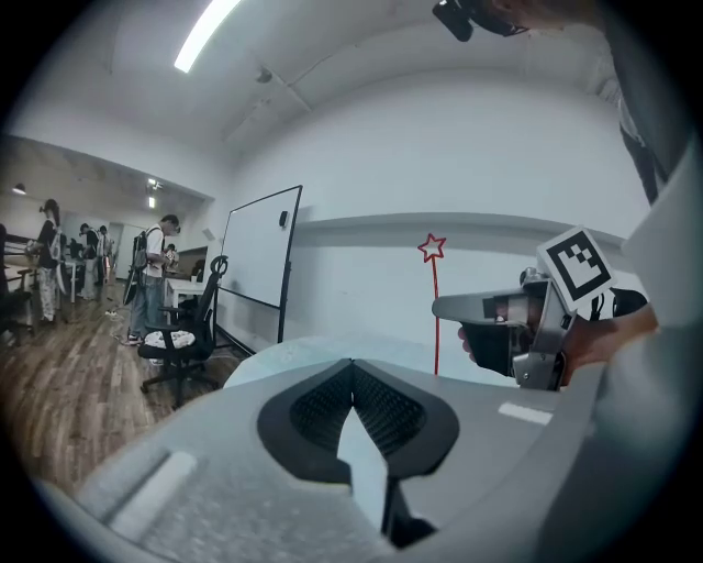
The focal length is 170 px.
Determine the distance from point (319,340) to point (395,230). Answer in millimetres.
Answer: about 840 millimeters
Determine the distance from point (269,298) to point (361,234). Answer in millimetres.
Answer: about 832 millimeters
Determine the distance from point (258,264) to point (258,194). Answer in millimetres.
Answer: about 1084 millimeters
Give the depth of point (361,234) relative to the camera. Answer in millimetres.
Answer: about 1200 millimeters
